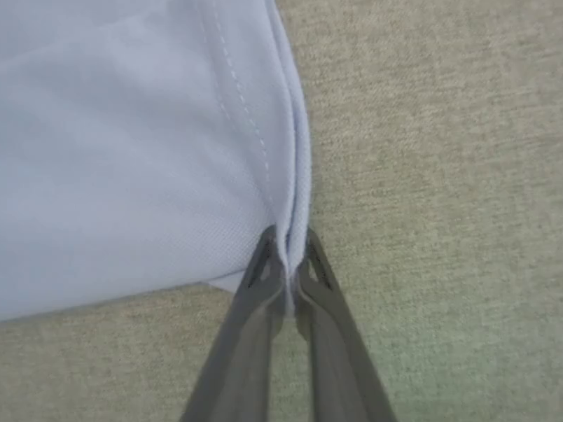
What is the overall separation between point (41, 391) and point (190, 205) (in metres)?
0.076

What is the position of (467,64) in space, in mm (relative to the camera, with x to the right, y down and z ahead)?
(51, -40, 94)

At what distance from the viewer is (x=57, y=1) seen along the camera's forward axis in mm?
102

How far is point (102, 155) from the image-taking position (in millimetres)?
102

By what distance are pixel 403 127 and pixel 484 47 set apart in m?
0.031

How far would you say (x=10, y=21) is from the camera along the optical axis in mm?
103

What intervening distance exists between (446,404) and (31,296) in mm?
126

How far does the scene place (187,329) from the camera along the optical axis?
103 millimetres

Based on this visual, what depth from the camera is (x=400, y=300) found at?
0.096 meters

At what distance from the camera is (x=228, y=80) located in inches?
3.79

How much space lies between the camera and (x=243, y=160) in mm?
99

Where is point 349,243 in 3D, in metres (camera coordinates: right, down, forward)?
(0.019, 0.009, 0.097)

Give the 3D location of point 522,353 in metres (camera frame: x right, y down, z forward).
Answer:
(0.065, 0.038, 0.094)

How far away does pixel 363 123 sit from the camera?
9.6 centimetres

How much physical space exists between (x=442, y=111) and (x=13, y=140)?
126mm

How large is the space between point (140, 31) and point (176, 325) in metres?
0.087

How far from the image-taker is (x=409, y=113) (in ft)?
0.310

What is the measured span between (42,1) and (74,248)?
0.077 meters
